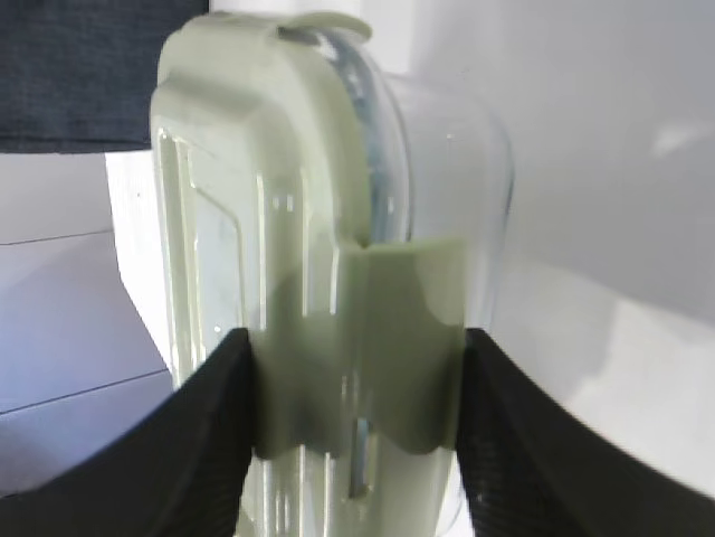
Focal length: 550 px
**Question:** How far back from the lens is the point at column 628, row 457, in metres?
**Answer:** 0.073 metres

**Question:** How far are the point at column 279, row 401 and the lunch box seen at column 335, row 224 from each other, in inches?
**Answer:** 1.5 inches

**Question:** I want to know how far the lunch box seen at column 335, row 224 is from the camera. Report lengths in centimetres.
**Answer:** 8.3 centimetres

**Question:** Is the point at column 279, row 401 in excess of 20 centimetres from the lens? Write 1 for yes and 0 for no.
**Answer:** 0

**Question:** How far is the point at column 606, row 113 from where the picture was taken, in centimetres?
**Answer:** 11.6 centimetres

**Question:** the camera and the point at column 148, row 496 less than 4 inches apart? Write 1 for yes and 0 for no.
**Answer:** 1

